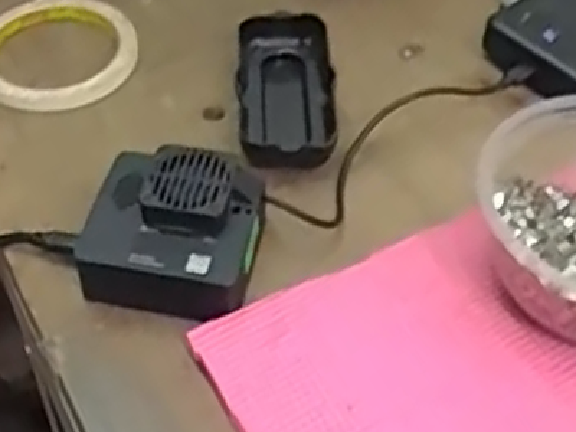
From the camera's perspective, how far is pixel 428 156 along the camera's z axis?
1.779 feet

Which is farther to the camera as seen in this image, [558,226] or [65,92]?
[65,92]

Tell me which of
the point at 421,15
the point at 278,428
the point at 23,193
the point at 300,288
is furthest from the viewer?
the point at 421,15

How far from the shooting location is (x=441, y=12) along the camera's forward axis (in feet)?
1.993

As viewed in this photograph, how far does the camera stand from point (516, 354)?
44.2 centimetres

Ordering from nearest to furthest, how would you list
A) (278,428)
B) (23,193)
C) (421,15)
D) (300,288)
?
(278,428) → (300,288) → (23,193) → (421,15)

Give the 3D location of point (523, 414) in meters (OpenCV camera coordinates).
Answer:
(0.096, 0.081, 0.422)

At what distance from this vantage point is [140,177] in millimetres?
460

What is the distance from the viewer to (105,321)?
45.7cm

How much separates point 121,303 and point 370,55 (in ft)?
0.705

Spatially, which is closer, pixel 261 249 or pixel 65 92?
pixel 261 249

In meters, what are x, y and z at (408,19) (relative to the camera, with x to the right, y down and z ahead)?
(0.073, -0.120, 0.599)

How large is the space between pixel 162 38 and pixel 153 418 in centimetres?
25.5

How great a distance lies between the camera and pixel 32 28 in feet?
1.947

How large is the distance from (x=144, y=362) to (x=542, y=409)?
171 mm

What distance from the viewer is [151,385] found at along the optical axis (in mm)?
436

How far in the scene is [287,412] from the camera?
42.0 cm

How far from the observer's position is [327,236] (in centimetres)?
49.3

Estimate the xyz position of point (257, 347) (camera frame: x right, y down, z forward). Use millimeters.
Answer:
(-14, 58, 437)

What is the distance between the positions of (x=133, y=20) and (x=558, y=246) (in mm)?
293

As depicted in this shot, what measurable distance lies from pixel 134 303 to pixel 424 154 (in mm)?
185

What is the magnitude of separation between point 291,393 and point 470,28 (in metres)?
0.280

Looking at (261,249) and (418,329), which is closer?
(418,329)
